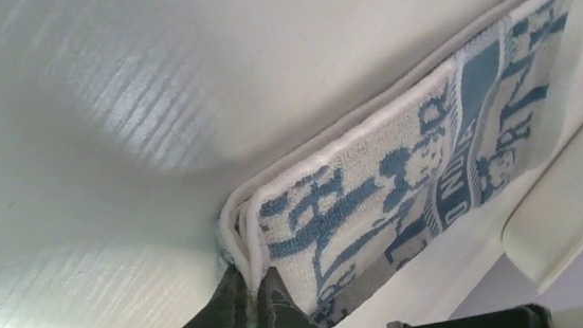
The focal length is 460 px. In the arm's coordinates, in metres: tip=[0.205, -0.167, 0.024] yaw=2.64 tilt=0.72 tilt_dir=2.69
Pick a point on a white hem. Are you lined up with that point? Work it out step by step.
White hem: at (244, 242)
Where the gripper would land if lowered vertically: (218, 241)
Offset right in the image ≈ 0.002 m
Offset up in the image ≈ 0.010 m
Image right, in the arm's axes = (cos(yaw), sin(yaw)) = (cos(2.64), sin(2.64)) = (-0.877, 0.481)
Image up, in the arm's axes = (-sin(yaw), cos(yaw)) = (-0.481, -0.877)
Move = offset right × image right + offset up × image up = 0.002 × (-0.877, 0.481) + 0.010 × (-0.481, -0.877) = (-0.007, -0.008) m
Target = tip + move = (0.205, -0.167) + (-0.007, -0.008) = (0.198, -0.175) m
Length of the move = √((-0.007)² + (-0.008)²) = 0.011 m
Lined up (within 0.02 m)? 0.011 < 0.02, so yes
